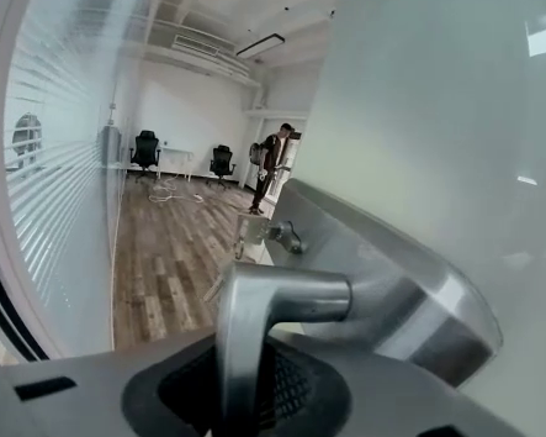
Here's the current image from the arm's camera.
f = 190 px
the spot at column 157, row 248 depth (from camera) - 1.6 metres
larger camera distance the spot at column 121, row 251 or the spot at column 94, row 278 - the spot at column 121, row 251
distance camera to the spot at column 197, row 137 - 4.4 metres
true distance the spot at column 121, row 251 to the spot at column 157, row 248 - 0.4 metres
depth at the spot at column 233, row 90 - 4.4 metres
